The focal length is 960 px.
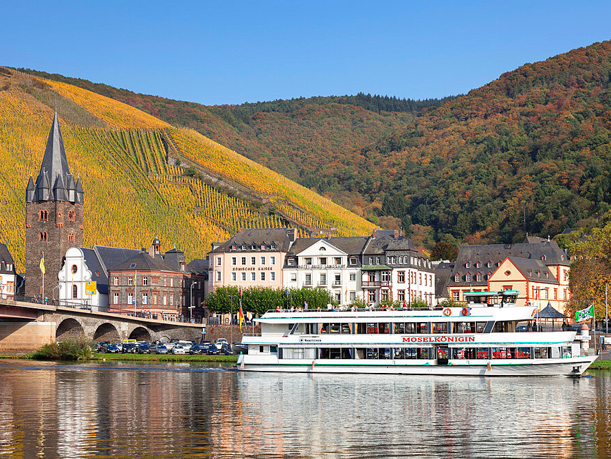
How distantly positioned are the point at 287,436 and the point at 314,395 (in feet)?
61.3

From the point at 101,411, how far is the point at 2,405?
6114mm

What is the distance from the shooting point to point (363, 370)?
250 ft

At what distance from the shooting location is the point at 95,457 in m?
34.0

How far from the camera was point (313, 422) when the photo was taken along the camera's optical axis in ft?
145

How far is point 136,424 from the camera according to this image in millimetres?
43038

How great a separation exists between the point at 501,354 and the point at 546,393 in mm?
14667

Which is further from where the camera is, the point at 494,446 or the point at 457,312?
the point at 457,312

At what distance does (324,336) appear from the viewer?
7786 cm

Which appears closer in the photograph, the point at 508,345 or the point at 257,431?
the point at 257,431

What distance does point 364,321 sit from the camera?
77.3m

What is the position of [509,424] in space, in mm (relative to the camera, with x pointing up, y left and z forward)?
(-8908, -9347, 43918)

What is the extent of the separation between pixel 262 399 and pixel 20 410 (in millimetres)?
13647

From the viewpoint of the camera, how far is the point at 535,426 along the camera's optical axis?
143 ft

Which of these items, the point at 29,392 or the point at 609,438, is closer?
the point at 609,438

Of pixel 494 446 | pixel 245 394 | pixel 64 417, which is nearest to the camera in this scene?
pixel 494 446

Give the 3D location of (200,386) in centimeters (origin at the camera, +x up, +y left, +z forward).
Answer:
(-1044, 700, 6406)

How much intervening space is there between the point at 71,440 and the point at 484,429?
697 inches

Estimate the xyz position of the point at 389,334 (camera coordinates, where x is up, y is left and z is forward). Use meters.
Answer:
(-8.34, -6.65, 76.13)

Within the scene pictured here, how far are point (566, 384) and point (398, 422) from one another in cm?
2625

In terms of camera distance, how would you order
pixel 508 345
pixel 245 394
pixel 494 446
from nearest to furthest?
pixel 494 446 < pixel 245 394 < pixel 508 345

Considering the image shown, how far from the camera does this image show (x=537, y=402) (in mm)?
53604

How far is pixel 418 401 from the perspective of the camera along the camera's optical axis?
54.0 meters
